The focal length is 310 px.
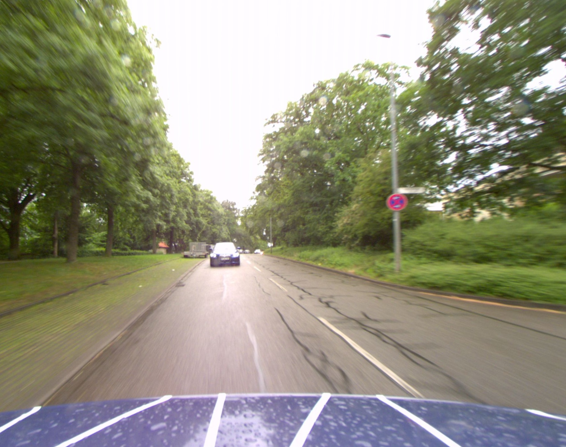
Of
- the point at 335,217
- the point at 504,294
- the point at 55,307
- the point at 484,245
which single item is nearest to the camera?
the point at 55,307

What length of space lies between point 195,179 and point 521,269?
42.9 metres

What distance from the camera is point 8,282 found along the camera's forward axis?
7.81 metres

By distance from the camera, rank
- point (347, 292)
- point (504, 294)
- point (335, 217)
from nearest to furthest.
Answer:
1. point (504, 294)
2. point (347, 292)
3. point (335, 217)

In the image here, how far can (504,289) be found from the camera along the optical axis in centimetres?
859

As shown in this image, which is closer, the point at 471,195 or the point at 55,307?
the point at 55,307

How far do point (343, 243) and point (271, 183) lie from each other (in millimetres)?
12875

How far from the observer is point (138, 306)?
23.3 ft

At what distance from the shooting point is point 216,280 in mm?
12288

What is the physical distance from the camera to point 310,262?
20377 mm

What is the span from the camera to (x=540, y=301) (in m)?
8.25

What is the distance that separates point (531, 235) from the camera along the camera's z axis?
397 inches

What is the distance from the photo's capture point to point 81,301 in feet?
24.1

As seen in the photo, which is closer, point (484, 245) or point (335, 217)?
point (484, 245)

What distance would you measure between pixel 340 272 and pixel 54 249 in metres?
28.8

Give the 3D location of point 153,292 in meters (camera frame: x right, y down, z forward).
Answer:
(-4.11, 2.19, 9.15)

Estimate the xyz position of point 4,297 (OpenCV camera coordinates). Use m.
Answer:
(-6.75, 1.78, 6.29)

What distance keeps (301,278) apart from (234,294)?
188 inches

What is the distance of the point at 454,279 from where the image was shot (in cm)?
941

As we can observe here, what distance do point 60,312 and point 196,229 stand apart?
37832mm

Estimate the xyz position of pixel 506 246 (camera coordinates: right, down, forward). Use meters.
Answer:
(6.28, 0.70, 10.38)

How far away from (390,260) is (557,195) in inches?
221

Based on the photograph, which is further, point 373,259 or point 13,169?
point 373,259
